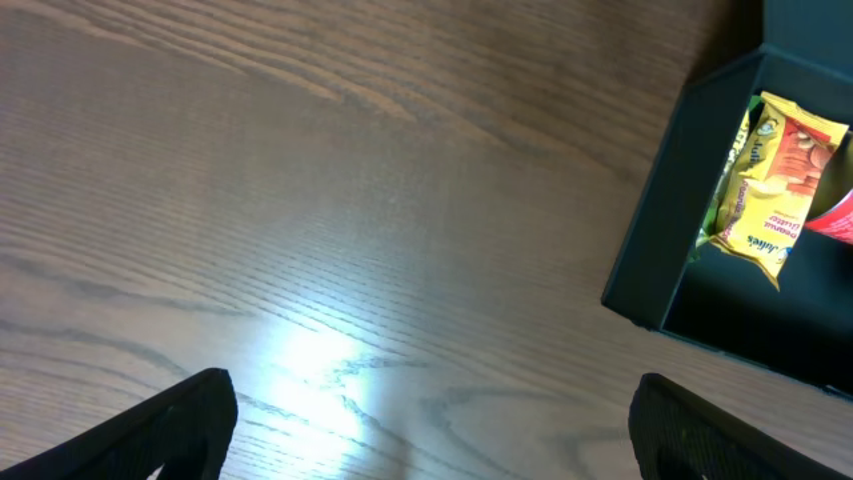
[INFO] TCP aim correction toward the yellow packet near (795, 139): 23.5 cm right, 0.9 cm up
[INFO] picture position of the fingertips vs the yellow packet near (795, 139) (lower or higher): lower
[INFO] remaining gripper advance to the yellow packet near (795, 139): 20.6 cm
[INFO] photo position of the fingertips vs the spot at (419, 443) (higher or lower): higher
